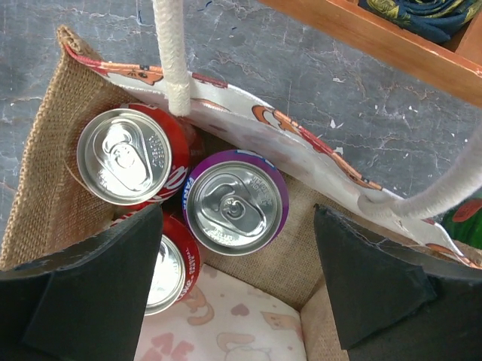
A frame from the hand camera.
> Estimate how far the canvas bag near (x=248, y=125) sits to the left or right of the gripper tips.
Right by 0.7 centimeters.
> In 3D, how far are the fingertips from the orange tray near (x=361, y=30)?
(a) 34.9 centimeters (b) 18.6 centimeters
(b)
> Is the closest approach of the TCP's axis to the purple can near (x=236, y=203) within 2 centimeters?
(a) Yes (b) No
(a)
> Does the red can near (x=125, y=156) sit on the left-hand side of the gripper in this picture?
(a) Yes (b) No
(a)
